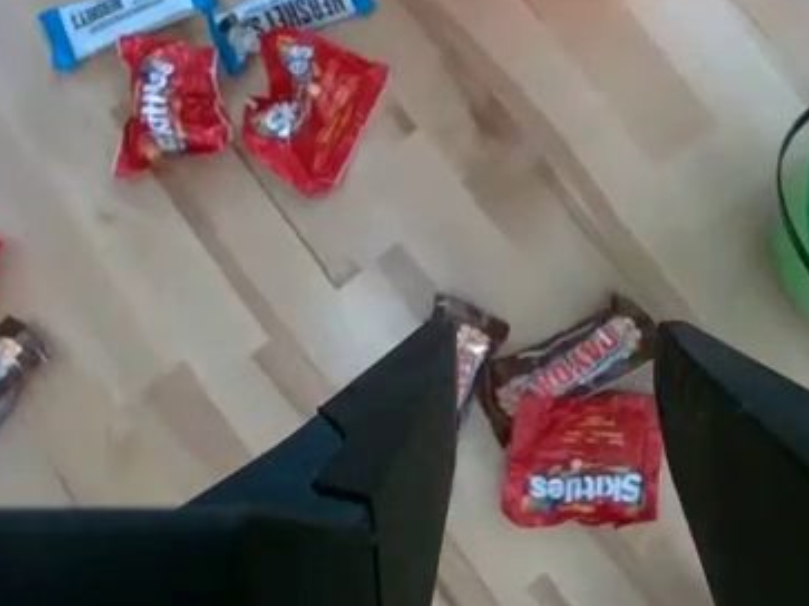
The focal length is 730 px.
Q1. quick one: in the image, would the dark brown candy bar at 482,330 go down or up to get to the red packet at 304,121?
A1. up

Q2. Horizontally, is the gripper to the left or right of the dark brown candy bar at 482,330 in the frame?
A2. right

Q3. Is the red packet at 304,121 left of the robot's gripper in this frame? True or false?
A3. True.

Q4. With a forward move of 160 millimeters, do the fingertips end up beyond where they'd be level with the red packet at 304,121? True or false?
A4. False.

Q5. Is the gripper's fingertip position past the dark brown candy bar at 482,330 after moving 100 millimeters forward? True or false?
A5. False.

